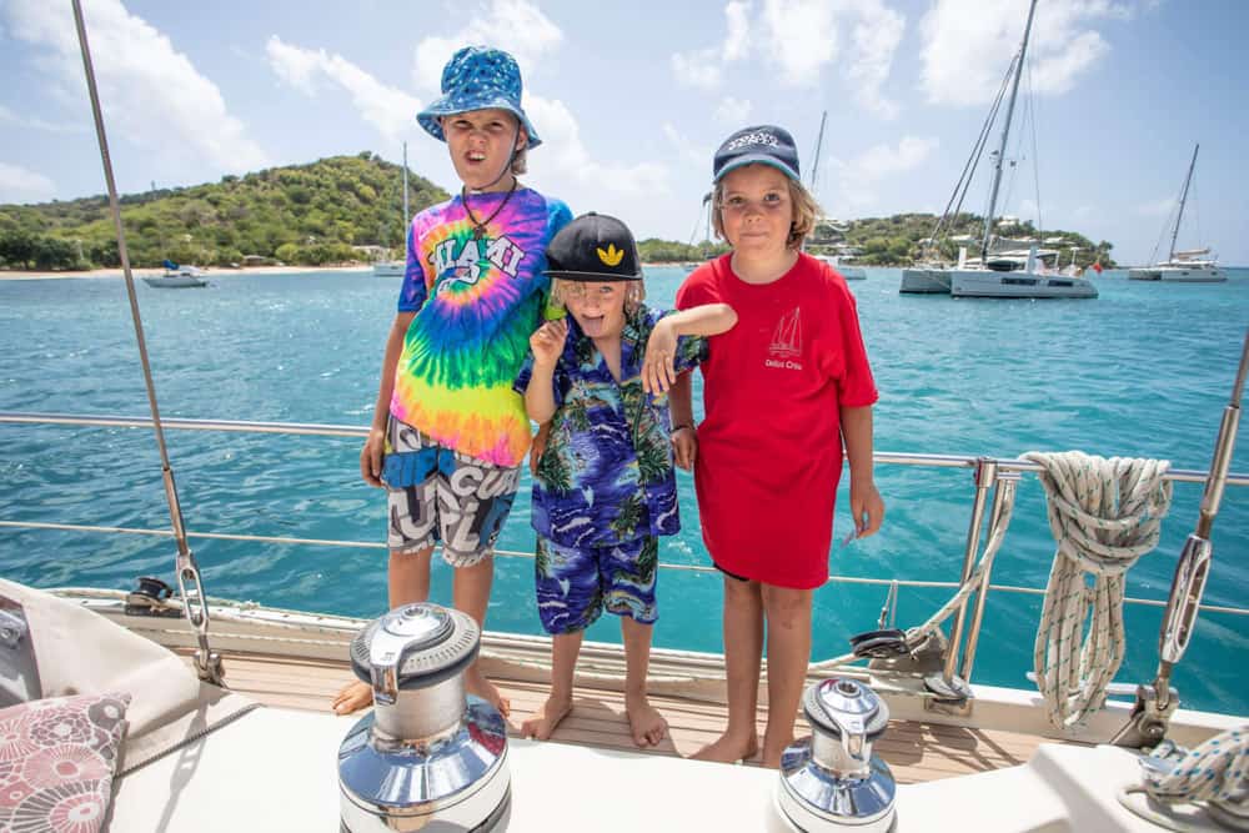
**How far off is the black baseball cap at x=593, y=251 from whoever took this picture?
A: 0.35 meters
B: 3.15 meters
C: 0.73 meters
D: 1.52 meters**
D: 1.52 meters

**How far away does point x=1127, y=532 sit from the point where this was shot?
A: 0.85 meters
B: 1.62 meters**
B: 1.62 meters

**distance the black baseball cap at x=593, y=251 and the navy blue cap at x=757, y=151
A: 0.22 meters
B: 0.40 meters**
B: 0.40 meters

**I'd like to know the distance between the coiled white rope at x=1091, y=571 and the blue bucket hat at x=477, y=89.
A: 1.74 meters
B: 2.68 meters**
A: 1.74 meters

